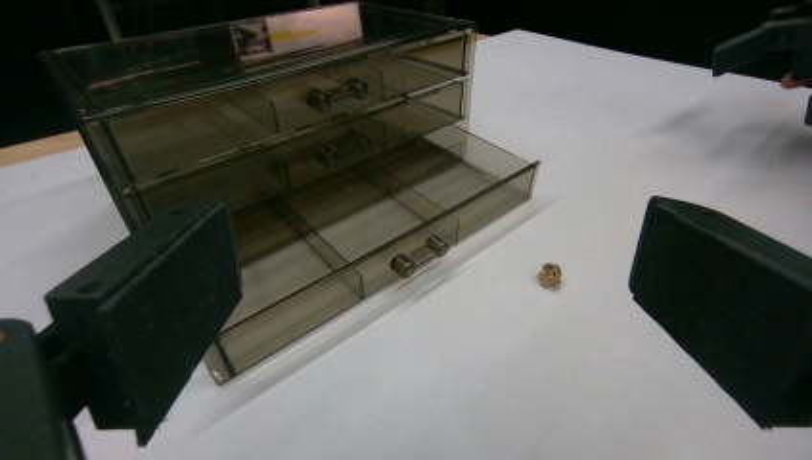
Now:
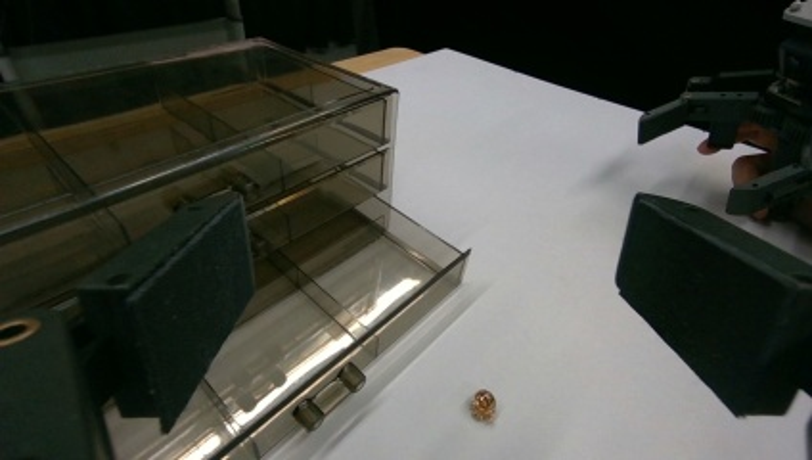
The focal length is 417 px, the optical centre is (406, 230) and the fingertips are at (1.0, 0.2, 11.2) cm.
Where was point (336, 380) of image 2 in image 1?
[424, 246]
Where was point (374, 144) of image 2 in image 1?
[454, 74]
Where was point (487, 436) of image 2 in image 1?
[554, 298]
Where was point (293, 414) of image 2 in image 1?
[391, 266]
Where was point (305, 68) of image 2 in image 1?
[394, 16]
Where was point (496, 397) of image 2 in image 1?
[562, 271]
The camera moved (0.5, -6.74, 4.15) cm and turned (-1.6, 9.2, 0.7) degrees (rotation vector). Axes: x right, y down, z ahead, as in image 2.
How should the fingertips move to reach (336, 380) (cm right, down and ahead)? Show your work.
Same point in image 1: (424, 246)
Lens distortion: small
Without the rotation = (424, 246) rotated by (1.6, -9.2, -0.7) degrees = (357, 235)
Shift in y = 235 - 380 = -145 px
Pixels from centre = 235 - 230 = 5 px
Depth = (focal length · move down - pixels from centre · move ahead) / shift = (417 · (-6.74) - 5 · 4.15) / (-145) = (-2810.58 - 20.75) / (-145) = -2831.33 / (-145) = 19.5 cm
Right of the camera = (x - centre x) · depth / focal length = (336 - 406) · 19.5 / 417 = -3.3 cm
Down from the camera = (y - centre y) · depth / focal length = (380 - 230) · 19.5 / 417 = 7.0 cm
Offset = (right, down, depth) - fingertips = (-3.3, 7.0, 19.5) - (1.0, 0.2, 11.2) = (-4.3, 6.8, 8.3) cm
Would the fingertips close on that exact spot? no
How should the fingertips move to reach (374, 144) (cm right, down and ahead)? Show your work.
Same point in image 1: (454, 74)
Lens distortion: small
Without the rotation = (454, 74) rotated by (1.6, -9.2, -0.7) degrees = (385, 61)
Shift in y = 61 - 144 = -83 px
Pixels from centre = 61 - 230 = -169 px
Depth = (focal length · move down - pixels from centre · move ahead) / shift = (417 · (-6.74) - (-169) · 4.15) / (-83) = (-2810.58 - (-701.35)) / (-83) = -2109.23 / (-83) = 25.4 cm
Right of the camera = (x - centre x) · depth / focal length = (374 - 406) · 25.4 / 417 = -1.9 cm
Down from the camera = (y - centre y) · depth / focal length = (144 - 230) · 25.4 / 417 = -5.2 cm
Offset = (right, down, depth) - fingertips = (-1.9, -5.2, 25.4) - (1.0, 0.2, 11.2) = (-2.9, -5.4, 14.2) cm
Would the fingertips close on that exact spot? no
